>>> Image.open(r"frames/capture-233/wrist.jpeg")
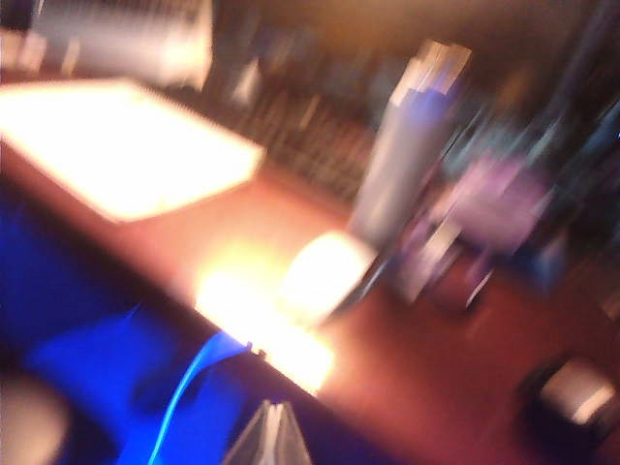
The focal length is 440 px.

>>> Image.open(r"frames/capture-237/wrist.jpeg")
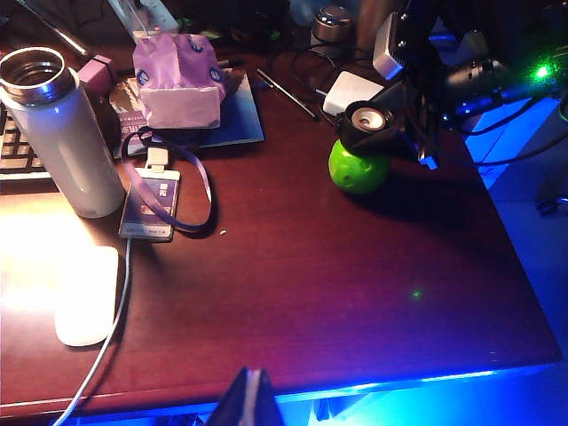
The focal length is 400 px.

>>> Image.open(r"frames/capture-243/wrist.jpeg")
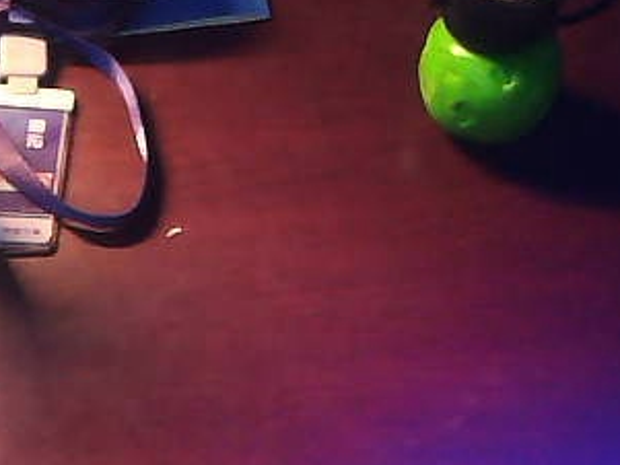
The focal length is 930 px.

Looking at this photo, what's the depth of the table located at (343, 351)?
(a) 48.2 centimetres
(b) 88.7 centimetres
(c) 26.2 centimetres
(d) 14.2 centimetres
a
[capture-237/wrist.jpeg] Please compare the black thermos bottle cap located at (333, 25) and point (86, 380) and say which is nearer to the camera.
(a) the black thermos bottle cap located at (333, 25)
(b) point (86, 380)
b
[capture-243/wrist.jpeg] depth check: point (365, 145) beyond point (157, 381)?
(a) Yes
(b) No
a
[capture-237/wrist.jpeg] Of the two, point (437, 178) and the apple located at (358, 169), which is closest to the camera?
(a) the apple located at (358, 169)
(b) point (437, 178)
a
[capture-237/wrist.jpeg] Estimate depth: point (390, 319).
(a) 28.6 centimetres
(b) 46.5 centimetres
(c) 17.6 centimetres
b
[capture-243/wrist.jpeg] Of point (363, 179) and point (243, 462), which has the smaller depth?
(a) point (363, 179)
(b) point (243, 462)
b
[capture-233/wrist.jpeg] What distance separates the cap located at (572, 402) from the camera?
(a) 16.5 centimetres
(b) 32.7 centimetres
b
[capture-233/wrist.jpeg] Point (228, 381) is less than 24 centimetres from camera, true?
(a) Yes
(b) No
b
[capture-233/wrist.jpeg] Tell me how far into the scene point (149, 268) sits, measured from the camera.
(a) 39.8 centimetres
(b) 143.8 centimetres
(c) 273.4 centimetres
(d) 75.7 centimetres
a
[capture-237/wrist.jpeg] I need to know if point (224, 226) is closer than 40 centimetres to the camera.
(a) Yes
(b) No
b
